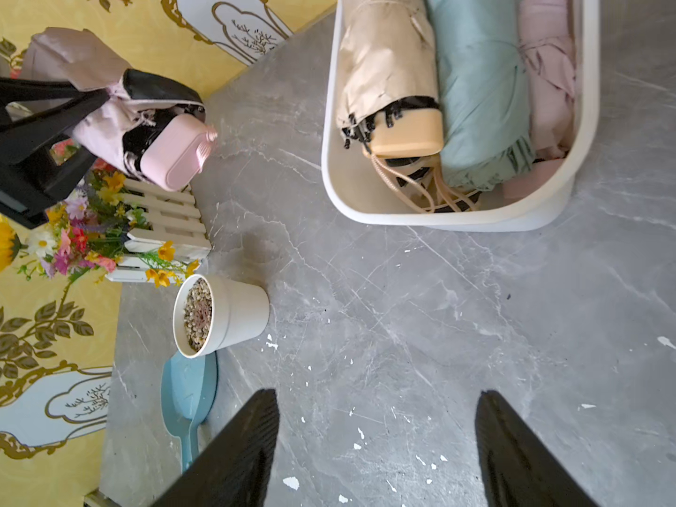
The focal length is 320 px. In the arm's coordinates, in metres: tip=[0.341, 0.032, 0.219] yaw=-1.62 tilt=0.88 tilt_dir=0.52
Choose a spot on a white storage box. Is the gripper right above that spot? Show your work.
White storage box: pixel (362, 197)
Where the gripper would land: (509, 346)
Offset right in the image ~ -0.073 m
Offset up in the image ~ 0.105 m
Image right, in the arm's axes = (cos(yaw), sin(yaw)) = (cos(-1.62), sin(-1.62)) = (-0.049, -0.999)
Image up, in the arm's axes = (-sin(yaw), cos(yaw)) = (0.999, -0.049)
Move = offset right * image right + offset up * image up = -0.073 * (-0.049, -0.999) + 0.105 * (0.999, -0.049) = (0.108, 0.068) m
New position = tip + move = (0.341, 0.032) + (0.108, 0.068) = (0.449, 0.100) m
Length of the move = sqrt(0.108**2 + 0.068**2) = 0.128 m
Lined up (within 0.02 m)? 0.128 >= 0.02, so no
